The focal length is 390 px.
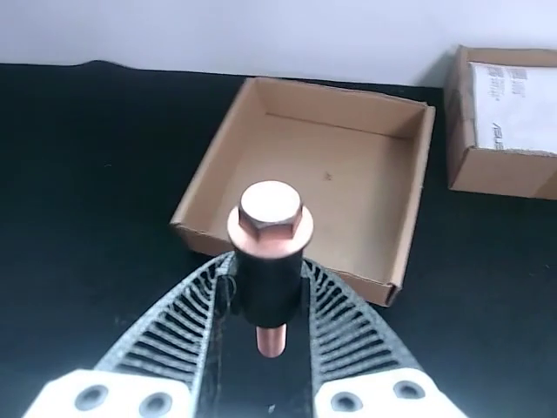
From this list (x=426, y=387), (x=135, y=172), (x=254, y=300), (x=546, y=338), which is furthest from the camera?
(x=135, y=172)

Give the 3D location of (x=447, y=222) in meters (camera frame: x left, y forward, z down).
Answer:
(-0.133, 0.305, 0.015)

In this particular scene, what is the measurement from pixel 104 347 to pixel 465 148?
286mm

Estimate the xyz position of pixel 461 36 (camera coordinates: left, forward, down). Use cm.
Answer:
(-15.5, 33.0, -13.9)

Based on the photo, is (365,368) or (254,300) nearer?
(365,368)

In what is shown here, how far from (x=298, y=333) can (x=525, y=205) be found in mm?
200

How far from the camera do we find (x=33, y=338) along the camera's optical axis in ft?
0.936

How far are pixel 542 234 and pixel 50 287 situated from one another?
0.373 m

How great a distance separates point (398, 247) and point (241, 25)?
0.796 feet

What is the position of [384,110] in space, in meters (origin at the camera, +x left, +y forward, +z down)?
(-0.090, 0.326, -0.077)

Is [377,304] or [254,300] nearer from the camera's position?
[254,300]

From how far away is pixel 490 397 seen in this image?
24.0 cm

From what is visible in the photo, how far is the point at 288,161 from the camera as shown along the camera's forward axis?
0.346m

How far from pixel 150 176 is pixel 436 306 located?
254 mm

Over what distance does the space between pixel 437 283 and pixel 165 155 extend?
0.830 ft

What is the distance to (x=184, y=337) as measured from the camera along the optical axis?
0.092 meters

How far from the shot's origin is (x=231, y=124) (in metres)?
0.327

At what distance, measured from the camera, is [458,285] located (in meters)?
0.279

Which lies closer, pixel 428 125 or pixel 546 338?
pixel 546 338

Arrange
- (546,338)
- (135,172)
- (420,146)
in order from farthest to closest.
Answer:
(135,172), (420,146), (546,338)

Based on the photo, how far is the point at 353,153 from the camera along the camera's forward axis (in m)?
0.342

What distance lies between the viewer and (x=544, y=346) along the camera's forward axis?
0.830ft

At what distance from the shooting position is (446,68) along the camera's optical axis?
0.357m
